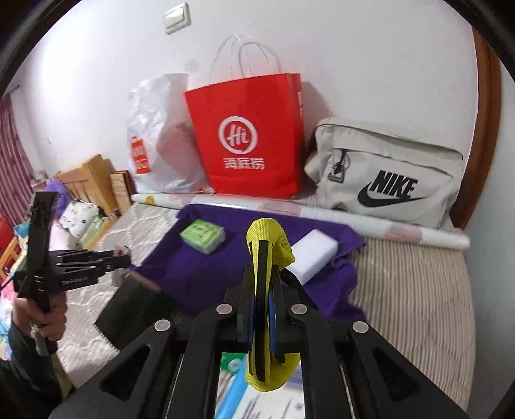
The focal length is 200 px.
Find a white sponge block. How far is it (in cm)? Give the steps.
Location: (315, 249)
Edge pixels: (299, 240), (323, 267)
Apparent span = sqrt((323 - 299)**2 + (267 - 240)**2) = 36 px
Actual span ~ 5.4 cm
Depth = focal length * actual span / apparent span = 200 * 5.4 / 36 = 30.0 cm
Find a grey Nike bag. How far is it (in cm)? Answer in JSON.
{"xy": [367, 169], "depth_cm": 30.9}
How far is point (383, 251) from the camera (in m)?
0.310
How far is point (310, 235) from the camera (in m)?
0.304
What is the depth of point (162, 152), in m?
0.409
